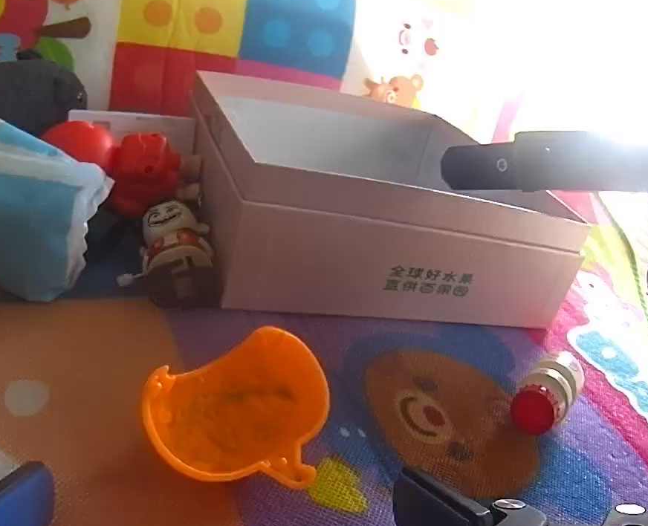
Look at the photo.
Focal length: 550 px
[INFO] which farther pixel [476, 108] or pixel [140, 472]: pixel [476, 108]
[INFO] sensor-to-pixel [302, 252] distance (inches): 9.3
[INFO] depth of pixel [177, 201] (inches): 10.2
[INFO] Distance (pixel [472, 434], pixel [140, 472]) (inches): 5.3
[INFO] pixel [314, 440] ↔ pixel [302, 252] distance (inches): 3.3
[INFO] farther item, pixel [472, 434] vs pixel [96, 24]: pixel [96, 24]
